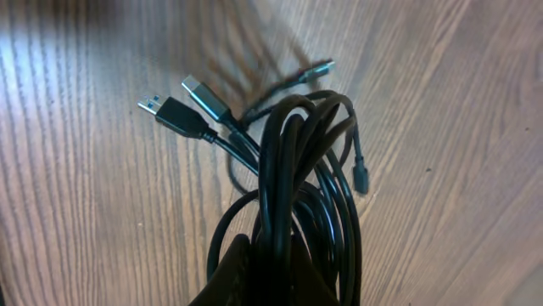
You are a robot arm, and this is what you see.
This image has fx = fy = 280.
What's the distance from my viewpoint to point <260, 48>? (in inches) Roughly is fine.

Looks like 8 inches.

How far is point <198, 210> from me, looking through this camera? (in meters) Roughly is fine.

It's about 0.27 meters away.

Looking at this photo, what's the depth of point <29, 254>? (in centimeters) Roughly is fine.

Maybe 26 centimeters.

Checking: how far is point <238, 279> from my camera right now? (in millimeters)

It's roughly 65 millimeters from the lens.

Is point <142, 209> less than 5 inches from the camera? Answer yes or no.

no

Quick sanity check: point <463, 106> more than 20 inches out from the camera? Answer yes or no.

no

